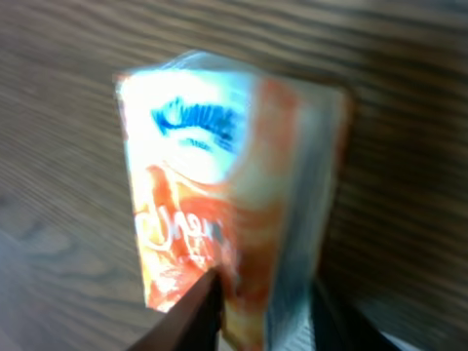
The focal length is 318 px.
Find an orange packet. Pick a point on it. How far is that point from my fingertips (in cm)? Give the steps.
Where the fingertips would meet: at (264, 290), depth ≈ 9.5 cm
Orange packet: at (229, 185), depth ≈ 7.0 cm
Ahead = object depth - fingertip depth = 7.0 - 9.5 = -2.5 cm
Right of the fingertips ≈ -0.8 cm
Down from the fingertips ≈ -3.2 cm
Straight-line distance = sqrt(ahead^2 + right^2 + down^2) = sqrt((-2.5)^2 + (-0.8)^2 + (-3.2)^2) = 4.1 cm
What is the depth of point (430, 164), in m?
0.07
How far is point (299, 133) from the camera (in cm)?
6.8
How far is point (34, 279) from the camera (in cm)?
18.2
